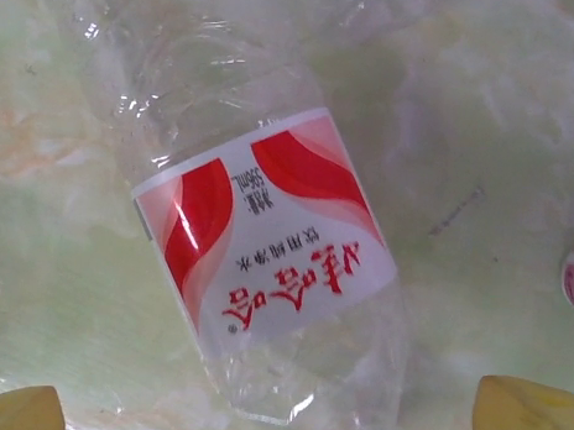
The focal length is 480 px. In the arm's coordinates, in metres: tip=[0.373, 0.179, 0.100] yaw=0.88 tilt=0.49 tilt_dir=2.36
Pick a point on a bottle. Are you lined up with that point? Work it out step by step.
Bottle: at (267, 229)
Where the gripper would land: (262, 369)
Gap right in the image ~ 0.001 m
Gap up in the image ~ 0.035 m
Image right, in the arm's axes = (cos(yaw), sin(yaw)) = (cos(0.88), sin(0.88)) = (0.637, 0.771)
Image up, in the arm's axes = (-sin(yaw), cos(yaw)) = (-0.771, 0.637)
Move = gap right * image right + gap up * image up = 0.001 * (0.637, 0.771) + 0.035 * (-0.771, 0.637) = (-0.026, 0.023) m
Goal = tip + move = (0.373, 0.179) + (-0.026, 0.023) = (0.347, 0.202) m
Length of the move = sqrt((-0.026)**2 + 0.023**2) = 0.035 m
Lined up (within 0.02 m)? 0.035 >= 0.02, so no
